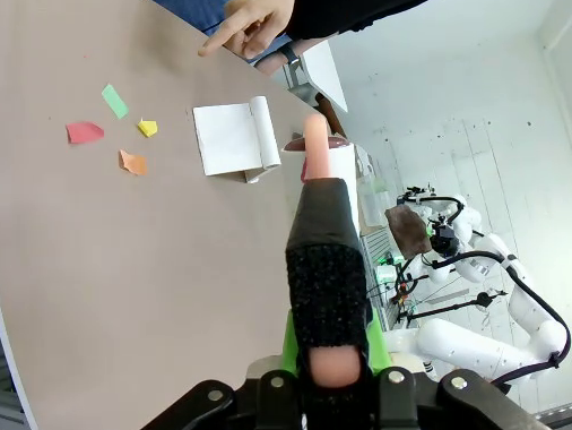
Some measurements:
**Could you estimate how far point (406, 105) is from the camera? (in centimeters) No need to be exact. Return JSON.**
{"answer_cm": 391}

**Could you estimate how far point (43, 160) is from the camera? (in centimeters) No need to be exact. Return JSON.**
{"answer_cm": 31}

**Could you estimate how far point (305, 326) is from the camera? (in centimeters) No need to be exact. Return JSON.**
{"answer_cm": 11}

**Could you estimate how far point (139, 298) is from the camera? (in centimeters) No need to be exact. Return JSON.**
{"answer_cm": 39}

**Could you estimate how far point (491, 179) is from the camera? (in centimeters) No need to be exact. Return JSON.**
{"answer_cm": 357}

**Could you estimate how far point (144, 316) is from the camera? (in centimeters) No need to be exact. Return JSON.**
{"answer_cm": 39}

